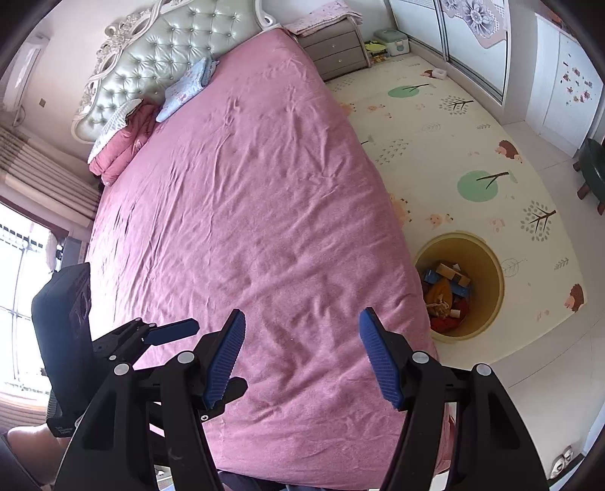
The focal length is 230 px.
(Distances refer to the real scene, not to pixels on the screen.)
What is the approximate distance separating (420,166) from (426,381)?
3.440 feet

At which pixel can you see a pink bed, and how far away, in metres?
(257,212), 0.483 metres

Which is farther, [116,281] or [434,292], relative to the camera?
[116,281]

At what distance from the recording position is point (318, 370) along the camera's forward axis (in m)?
0.326

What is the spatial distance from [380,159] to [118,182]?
181.9cm

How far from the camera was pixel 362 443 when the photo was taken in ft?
0.809

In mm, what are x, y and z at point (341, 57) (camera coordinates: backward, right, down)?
(-1160, 280, -1362)

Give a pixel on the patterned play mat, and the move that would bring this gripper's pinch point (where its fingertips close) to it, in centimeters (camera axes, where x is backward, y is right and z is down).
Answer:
[454,151], offset (-70.0, 71.2, -51.3)

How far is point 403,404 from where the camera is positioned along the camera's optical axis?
65mm

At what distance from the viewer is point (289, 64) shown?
691 millimetres

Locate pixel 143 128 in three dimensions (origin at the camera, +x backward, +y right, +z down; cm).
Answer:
(-121.3, -114.0, -90.8)

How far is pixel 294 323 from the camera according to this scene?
1.215ft

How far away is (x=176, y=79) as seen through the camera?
1214mm

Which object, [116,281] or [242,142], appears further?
[116,281]

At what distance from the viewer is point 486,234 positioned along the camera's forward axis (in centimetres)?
68.7

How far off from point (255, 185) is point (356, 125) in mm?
889

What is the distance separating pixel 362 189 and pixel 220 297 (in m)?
0.351

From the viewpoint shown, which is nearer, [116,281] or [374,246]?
[374,246]

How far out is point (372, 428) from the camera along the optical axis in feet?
0.831

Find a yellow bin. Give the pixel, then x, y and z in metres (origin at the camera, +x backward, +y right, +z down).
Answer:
(488,298), at (-0.491, 0.532, 0.127)
